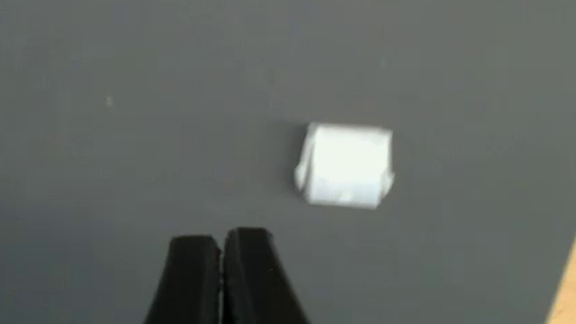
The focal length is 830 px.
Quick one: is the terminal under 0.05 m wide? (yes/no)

Yes.

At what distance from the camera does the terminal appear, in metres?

0.265 m.

